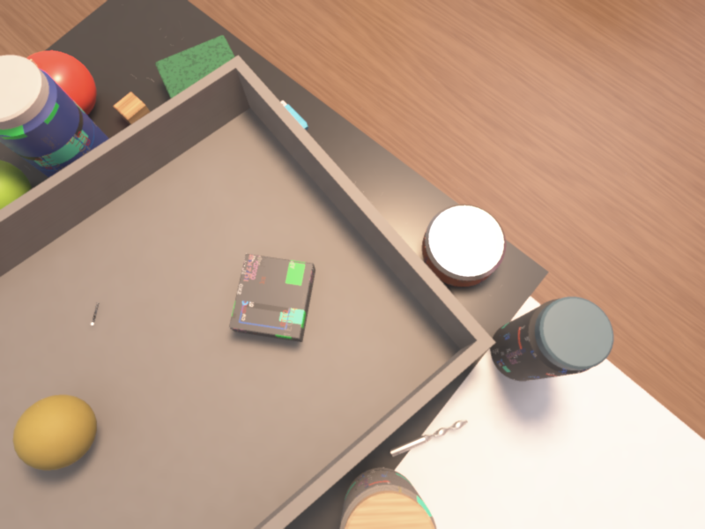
> Report the point-to-point distance between the ball at [55, 432] and the box at [273, 297]. Use m.
0.224 meters.
> From this vantage point, how far off is the box at [273, 297]? Use m.
0.483 meters.
> Check whether the distance from the camera to the ball at [55, 432] is below 0.3 meters.
No.
> Let me know the depth of the surface at [592, 220]. Use m.
1.179 meters.
> Compute the norm of the vector from the surface at [426, 128] to the can at [463, 245]. Use m.
0.843 meters.
> What distance is the surface at [426, 128] from the camera at? Use m.
1.258 meters.
> Given the surface at [656, 510] and the surface at [313, 18], return the one closer to the camera.
The surface at [656, 510].
